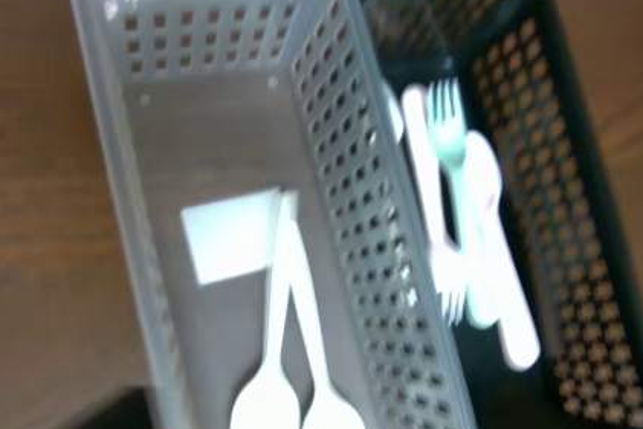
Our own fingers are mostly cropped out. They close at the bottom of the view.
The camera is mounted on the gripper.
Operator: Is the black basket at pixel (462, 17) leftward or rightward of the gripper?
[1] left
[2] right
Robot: 2
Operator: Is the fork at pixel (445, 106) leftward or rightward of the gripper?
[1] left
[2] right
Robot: 2
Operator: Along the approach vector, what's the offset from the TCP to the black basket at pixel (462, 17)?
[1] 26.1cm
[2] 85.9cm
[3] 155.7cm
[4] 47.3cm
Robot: 1
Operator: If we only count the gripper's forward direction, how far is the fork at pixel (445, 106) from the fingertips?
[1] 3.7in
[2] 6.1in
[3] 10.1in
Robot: 3
